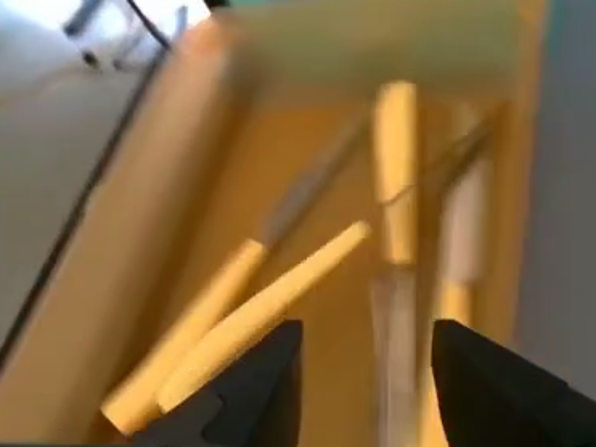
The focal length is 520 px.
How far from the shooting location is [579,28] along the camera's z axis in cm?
26.9

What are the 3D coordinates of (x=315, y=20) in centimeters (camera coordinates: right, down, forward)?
(0.9, -10.4, 27.2)

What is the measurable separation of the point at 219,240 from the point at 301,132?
0.078 meters

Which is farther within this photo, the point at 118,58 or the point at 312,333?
the point at 118,58

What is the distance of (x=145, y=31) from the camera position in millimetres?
2257

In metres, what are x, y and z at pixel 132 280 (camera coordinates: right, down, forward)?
(-0.080, 0.028, 0.256)

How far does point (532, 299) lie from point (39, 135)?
7.436 ft

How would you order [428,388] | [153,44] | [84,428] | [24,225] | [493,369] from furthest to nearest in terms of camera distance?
[153,44] > [24,225] > [84,428] > [428,388] > [493,369]

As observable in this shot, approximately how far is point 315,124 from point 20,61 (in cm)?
271.8

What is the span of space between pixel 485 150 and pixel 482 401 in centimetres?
18.8

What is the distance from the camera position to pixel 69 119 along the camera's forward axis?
2.105m

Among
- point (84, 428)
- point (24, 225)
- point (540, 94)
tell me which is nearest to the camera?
point (84, 428)

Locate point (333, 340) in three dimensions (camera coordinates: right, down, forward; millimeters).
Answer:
(16, 51, 224)

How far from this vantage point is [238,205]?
28.9 centimetres

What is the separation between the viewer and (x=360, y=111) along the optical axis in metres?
0.291

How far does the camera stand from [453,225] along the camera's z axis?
228 millimetres

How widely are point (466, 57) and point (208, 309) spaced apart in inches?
6.81

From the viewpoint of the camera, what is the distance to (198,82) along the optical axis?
29.8 cm

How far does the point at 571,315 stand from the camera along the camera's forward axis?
195mm

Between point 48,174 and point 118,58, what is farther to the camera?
point 118,58

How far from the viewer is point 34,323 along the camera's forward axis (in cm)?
21.1

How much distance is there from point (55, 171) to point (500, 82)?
1.975 metres
